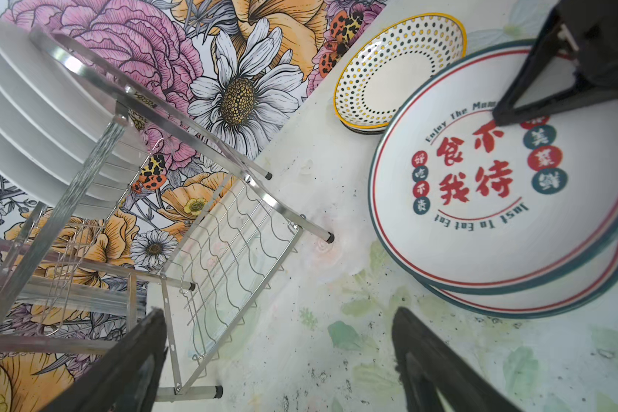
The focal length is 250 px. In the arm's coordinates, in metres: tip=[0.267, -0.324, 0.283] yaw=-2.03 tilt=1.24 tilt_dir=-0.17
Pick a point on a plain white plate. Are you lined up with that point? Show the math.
Plain white plate: at (12, 167)
Going straight down, the gripper lands at: (440, 368)
Error right in the picture ≈ -0.211 m
Error up in the picture ≈ 0.124 m
Picture right, in the arm's axes = (cos(yaw), sin(yaw)) = (cos(-2.03), sin(-2.03)) = (-0.443, -0.896)
Picture up, in the arm's axes = (-sin(yaw), cos(yaw)) = (0.896, -0.443)
Move = error right × picture right + error up × picture up = -0.211 × (-0.443, -0.896) + 0.124 × (0.896, -0.443) = (0.205, 0.134) m
Target = tip + move = (0.267, -0.324) + (0.205, 0.134) = (0.472, -0.190) m
Distance to move = √(0.205² + 0.134²) = 0.245 m
Lined up (within 0.02 m)? 0.245 ≥ 0.02, so no
